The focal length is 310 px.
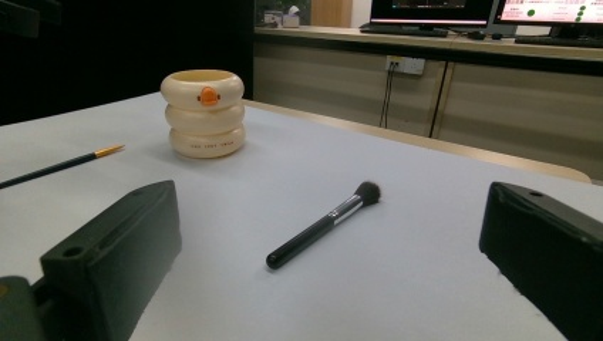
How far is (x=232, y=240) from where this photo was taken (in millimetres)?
265

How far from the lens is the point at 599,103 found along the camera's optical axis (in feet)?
3.844

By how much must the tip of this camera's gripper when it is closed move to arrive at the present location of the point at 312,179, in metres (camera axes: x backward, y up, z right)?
(-0.251, -0.005, 0.004)

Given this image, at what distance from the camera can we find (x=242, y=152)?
425mm

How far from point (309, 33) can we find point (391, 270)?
3.990 ft

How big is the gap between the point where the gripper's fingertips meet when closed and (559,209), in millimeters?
66

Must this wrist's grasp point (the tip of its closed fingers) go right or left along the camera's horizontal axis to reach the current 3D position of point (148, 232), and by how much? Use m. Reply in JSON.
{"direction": "left", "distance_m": 0.044}

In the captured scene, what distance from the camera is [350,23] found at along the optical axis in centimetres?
207.9

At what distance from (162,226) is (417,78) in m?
1.538

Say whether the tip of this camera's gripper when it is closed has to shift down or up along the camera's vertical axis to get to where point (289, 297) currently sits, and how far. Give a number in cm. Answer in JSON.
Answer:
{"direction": "down", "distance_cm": 8.2}

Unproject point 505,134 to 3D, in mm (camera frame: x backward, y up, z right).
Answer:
(-1367, 160, 910)

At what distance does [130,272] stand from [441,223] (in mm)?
286

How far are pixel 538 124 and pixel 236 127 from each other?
4.612 ft

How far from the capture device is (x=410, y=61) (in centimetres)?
139.7

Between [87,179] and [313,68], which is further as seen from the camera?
[313,68]

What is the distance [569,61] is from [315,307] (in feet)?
3.586

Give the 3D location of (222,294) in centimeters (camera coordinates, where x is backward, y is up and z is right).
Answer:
(-21.5, -8.7, -5.5)

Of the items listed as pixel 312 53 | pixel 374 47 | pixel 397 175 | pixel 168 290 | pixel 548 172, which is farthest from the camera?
pixel 312 53

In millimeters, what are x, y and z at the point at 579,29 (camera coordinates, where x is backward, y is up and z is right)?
(-1336, 613, 1208)

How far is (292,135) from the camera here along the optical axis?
482mm

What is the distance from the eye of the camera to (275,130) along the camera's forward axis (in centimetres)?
50.5

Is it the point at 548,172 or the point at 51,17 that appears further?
the point at 548,172

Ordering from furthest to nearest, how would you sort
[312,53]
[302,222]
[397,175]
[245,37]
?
[312,53]
[245,37]
[397,175]
[302,222]

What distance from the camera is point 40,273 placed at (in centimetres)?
22.3

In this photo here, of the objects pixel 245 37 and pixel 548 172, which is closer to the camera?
pixel 548 172

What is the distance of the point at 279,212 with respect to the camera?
0.992 ft

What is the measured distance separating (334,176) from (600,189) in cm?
30.5
